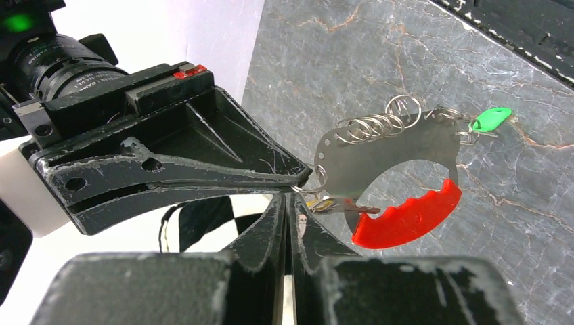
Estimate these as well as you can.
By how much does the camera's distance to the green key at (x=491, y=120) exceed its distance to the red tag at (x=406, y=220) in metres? 0.085 m
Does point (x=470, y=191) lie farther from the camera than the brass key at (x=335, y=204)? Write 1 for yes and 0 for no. 1
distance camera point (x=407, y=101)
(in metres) 0.376 m
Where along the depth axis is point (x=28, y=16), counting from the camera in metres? 0.184 m
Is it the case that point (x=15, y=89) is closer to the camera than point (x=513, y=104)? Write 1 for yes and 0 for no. 1
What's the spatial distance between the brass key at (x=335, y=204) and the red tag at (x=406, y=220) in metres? 0.059 m
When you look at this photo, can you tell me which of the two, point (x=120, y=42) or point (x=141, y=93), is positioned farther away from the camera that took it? point (x=120, y=42)
